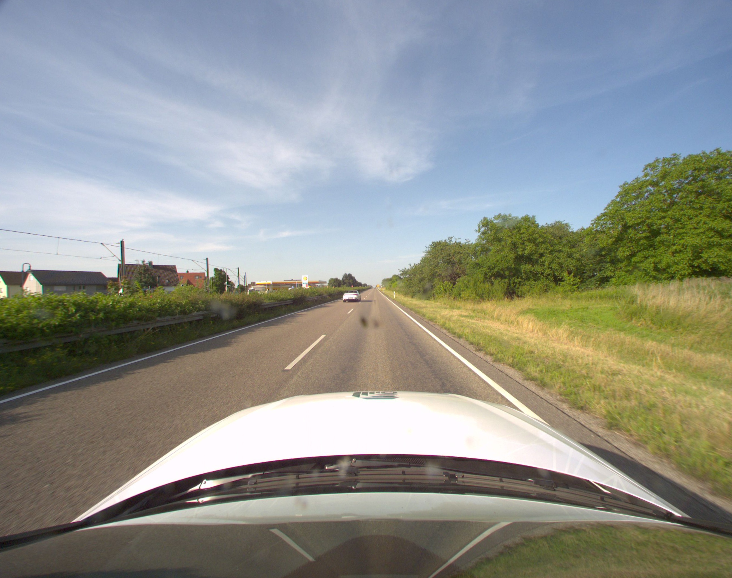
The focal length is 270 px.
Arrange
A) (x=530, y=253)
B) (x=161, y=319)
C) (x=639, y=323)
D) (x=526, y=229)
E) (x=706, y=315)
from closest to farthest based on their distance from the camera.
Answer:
(x=161, y=319) < (x=706, y=315) < (x=639, y=323) < (x=530, y=253) < (x=526, y=229)

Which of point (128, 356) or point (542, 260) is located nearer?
point (128, 356)

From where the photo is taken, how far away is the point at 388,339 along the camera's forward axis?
8.24m

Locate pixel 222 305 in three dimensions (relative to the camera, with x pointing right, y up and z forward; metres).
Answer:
(-6.04, -0.72, 11.09)

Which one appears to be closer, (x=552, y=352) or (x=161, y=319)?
(x=552, y=352)

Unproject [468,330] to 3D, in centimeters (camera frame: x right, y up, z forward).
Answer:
(339, -148, 954)

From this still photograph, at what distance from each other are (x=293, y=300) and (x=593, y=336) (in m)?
18.5

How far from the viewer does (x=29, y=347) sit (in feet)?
16.9

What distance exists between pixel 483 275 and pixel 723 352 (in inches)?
869

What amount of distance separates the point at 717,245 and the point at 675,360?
28000 millimetres

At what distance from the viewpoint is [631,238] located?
25533mm

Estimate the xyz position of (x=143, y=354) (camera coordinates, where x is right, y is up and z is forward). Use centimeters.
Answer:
(-560, -164, 674)

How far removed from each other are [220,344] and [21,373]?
364cm

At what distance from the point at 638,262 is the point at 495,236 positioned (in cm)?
1547

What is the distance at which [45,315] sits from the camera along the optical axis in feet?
18.3

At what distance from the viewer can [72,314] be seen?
5.81 m

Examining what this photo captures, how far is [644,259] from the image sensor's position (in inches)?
1025

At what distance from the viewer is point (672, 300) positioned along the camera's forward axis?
39.7 ft

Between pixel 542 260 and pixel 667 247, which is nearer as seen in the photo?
pixel 667 247

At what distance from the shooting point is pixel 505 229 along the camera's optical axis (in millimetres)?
32727

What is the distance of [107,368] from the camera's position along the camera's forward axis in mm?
5622

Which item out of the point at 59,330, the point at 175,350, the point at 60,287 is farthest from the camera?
the point at 60,287

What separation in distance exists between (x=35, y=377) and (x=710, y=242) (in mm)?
34010
